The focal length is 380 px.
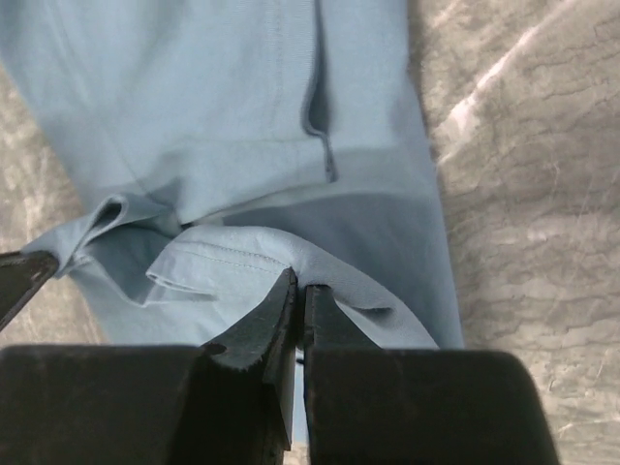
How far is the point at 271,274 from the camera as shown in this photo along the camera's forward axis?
175 millimetres

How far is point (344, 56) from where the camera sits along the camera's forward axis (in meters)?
0.163

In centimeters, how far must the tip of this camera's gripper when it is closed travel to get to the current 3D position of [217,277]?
6.6

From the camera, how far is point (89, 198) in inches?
11.28

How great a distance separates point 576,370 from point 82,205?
1.119ft

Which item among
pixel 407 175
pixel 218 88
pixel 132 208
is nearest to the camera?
pixel 407 175

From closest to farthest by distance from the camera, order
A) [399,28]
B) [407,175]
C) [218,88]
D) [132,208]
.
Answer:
[399,28] → [407,175] → [218,88] → [132,208]

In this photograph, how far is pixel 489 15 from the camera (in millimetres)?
144

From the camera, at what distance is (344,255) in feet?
0.682

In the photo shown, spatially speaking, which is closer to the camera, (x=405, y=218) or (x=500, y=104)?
(x=500, y=104)

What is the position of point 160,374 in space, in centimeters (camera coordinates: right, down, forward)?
(-1.3, 1.2, 3.2)

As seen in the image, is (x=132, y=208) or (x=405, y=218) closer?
(x=405, y=218)

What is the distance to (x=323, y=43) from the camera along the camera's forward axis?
0.542 feet

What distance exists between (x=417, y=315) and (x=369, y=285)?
0.064 metres

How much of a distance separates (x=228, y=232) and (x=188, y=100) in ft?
0.253

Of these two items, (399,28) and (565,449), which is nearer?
(399,28)

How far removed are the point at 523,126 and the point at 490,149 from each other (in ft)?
0.049

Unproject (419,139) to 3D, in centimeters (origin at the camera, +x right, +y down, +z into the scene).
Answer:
(4.5, -4.0, 16.8)

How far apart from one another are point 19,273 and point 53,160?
10.4 centimetres

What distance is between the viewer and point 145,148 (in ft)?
0.775

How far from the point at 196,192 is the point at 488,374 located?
22.0cm

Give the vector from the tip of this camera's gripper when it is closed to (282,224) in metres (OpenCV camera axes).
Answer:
(-0.015, -0.022, 0.068)

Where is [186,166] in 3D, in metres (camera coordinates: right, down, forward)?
(-0.078, -0.038, 0.227)

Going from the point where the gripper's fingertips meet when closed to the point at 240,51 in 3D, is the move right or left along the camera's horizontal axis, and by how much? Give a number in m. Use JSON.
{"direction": "left", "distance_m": 0.032}

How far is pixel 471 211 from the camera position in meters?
0.175

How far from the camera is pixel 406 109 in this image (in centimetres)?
16.2

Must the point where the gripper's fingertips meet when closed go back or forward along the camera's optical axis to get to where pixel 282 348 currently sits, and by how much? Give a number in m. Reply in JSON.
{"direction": "back", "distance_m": 0.074}
